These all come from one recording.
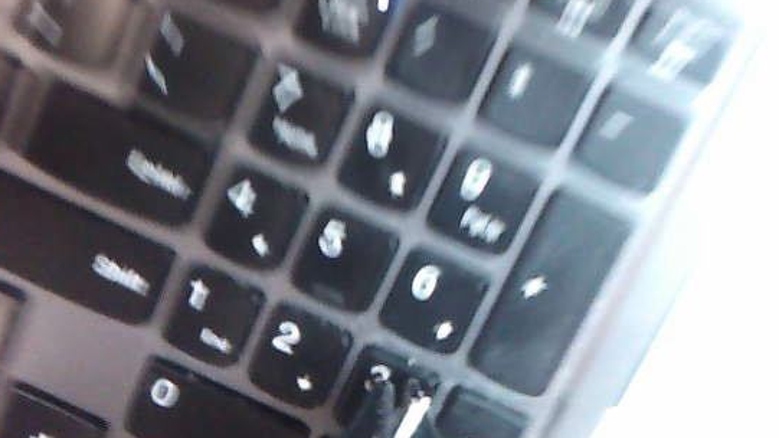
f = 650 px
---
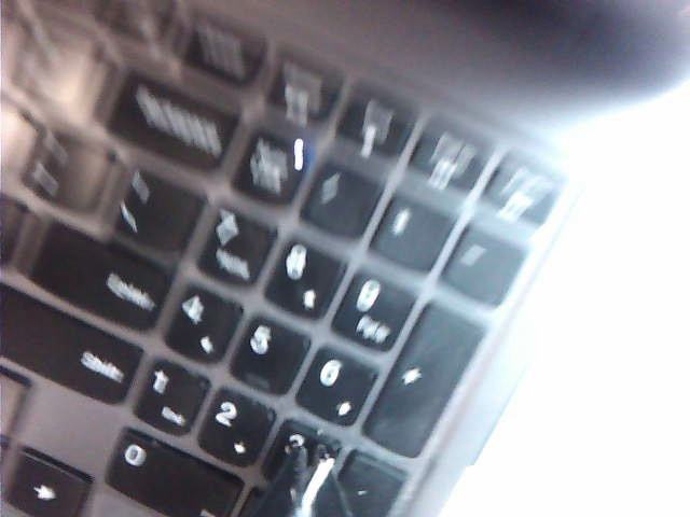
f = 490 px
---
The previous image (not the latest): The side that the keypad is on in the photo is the left.
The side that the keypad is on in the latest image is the left.
